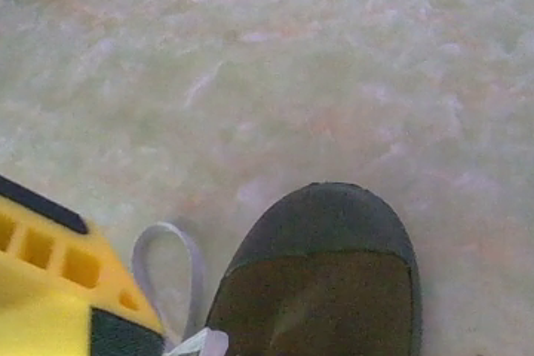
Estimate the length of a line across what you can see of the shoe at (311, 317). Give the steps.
Real span ≈ 9.5 cm
Edges: (216, 291), (419, 347)
Apparent span = √((419 − 216)² + (347 − 291)²) = 211 px
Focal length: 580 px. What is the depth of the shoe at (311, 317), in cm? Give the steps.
Distance = focal length × real span ÷ apparent span = 580 × 9.5 ÷ 211 = 26.1 cm
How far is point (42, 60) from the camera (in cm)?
49.3
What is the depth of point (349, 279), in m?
0.24
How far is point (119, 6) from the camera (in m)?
0.47
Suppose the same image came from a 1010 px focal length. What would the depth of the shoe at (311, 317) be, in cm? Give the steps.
Distance = focal length × real span ÷ apparent span = 1010 × 9.5 ÷ 211 = 45.5 cm
